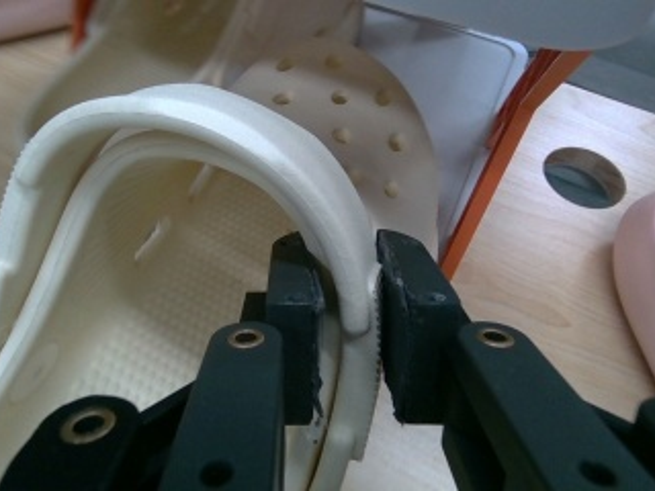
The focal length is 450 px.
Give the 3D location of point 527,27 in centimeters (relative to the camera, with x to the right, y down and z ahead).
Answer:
(3.8, -4.1, 8.5)

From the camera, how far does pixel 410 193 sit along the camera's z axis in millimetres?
162

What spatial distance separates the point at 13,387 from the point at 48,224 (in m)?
0.043

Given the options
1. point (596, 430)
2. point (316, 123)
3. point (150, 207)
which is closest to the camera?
point (596, 430)

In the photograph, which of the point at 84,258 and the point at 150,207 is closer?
the point at 84,258

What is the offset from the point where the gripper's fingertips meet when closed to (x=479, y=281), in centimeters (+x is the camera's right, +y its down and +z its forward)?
(7.8, 1.3, 13.0)

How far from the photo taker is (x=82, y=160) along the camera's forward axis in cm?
9.0

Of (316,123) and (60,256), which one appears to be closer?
(60,256)

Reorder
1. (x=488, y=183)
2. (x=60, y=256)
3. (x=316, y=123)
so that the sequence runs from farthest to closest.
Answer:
1. (x=488, y=183)
2. (x=316, y=123)
3. (x=60, y=256)

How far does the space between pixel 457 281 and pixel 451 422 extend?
0.172 metres

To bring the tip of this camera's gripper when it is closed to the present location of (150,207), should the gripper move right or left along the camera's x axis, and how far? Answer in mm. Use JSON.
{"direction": "left", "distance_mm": 59}

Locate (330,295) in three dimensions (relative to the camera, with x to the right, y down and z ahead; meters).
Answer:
(0.001, 0.010, 0.092)

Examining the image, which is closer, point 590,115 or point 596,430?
point 596,430

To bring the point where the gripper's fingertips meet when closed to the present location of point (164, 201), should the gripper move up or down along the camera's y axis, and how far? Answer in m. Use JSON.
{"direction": "up", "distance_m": 0.021}

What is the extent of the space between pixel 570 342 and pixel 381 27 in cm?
25.7

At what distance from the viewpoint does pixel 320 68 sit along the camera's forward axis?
18.1 centimetres

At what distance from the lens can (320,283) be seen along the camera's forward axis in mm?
93

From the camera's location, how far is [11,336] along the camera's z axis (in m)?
0.104

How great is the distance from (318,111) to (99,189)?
0.102 metres

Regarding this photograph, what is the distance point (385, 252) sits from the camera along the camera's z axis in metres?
0.098

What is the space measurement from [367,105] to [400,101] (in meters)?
0.013

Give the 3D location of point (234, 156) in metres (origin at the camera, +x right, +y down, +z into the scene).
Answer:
(-0.018, -0.017, 0.084)

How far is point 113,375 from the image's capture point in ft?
0.478

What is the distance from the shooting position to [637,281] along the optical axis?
225mm

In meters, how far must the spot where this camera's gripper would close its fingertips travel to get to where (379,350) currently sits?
0.027

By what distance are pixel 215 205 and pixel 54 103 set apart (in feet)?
0.396

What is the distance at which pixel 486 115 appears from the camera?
0.969 ft
